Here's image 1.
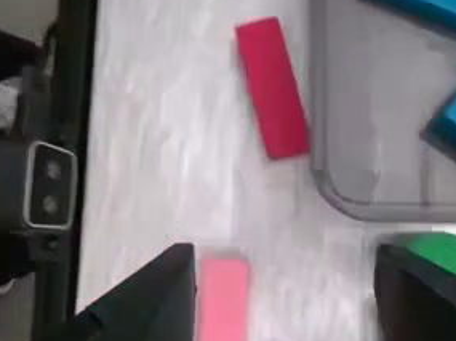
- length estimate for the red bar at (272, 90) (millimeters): 78
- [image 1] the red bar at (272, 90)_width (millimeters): 26
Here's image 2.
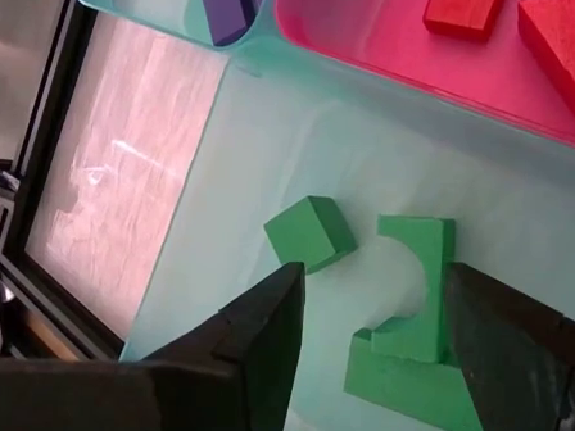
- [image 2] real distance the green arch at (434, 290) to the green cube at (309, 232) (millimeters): 63
